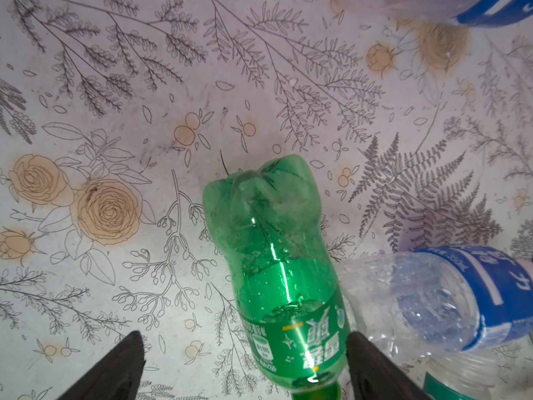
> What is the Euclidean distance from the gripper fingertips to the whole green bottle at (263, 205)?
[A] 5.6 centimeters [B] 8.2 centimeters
[A]
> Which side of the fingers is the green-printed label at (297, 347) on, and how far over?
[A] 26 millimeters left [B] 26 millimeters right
[B]
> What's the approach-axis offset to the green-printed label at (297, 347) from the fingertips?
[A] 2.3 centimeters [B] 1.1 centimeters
[B]
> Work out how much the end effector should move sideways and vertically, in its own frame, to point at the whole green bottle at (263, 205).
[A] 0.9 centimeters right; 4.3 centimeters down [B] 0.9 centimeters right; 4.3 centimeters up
[B]
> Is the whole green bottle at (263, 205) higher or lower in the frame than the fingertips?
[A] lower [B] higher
[B]
